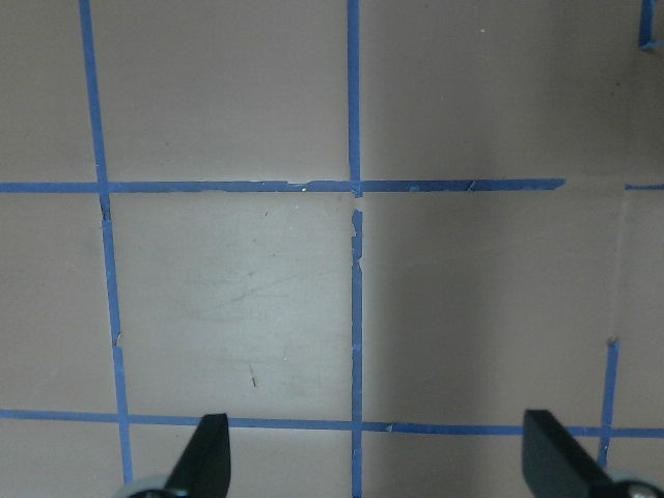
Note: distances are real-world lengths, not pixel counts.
Judging from the image, how far is point [583, 396] from point [335, 321]? No need to be exact. Tell me briefly.
Looks like 25 centimetres.

From the camera's point of view, which is nearer: point [263, 461] or point [403, 109]? Answer in a sentence.
It's point [403, 109].

How far is point [335, 321] from where the picture was taken? No need to be exact. Tell me briefly.
Estimated at 46 centimetres.

At what distance from the camera does point [583, 396] appear? No need to be exact. Answer in a sentence.
Point [583, 396] sits about 46 centimetres away.

Guess how far point [590, 136] is from the lens. No need to be exact. Tell me briefly.
Roughly 42 centimetres.

